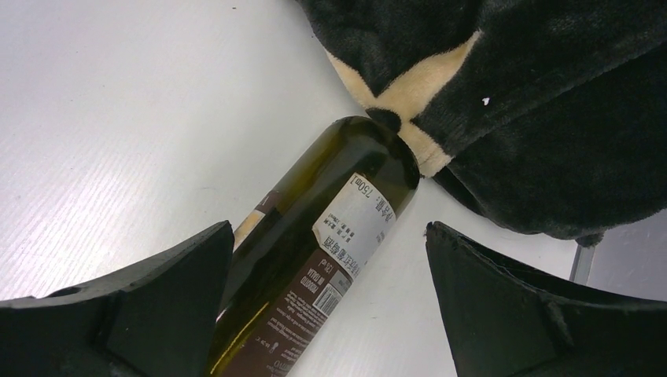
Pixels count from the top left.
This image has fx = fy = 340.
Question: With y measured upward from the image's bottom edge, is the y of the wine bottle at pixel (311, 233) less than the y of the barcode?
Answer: no

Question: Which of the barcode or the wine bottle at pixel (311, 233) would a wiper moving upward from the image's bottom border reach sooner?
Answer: the barcode

